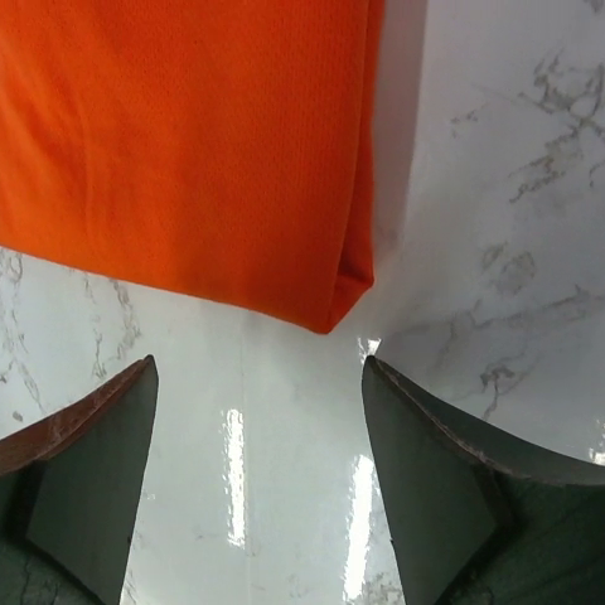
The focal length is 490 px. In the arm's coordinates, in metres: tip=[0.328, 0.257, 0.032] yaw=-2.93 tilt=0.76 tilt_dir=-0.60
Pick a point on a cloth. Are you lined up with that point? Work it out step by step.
Cloth: pixel (174, 145)
Spot straight below the gripper: (293, 347)
Gap right in the image ~ -0.030 m
Gap up in the image ~ 0.065 m
Image right, in the arm's axes = (cos(yaw), sin(yaw)) = (cos(-2.93), sin(-2.93)) = (-0.978, -0.210)
Image up, in the arm's axes = (-sin(yaw), cos(yaw)) = (0.210, -0.978)
Move = gap right * image right + gap up * image up = -0.030 * (-0.978, -0.210) + 0.065 * (0.210, -0.978) = (0.043, -0.057) m
New position = tip + move = (0.328, 0.257) + (0.043, -0.057) = (0.371, 0.200) m
Length of the move = sqrt(0.043**2 + (-0.057)**2) = 0.071 m
Lined up (within 0.02 m)? 0.071 >= 0.02, so no
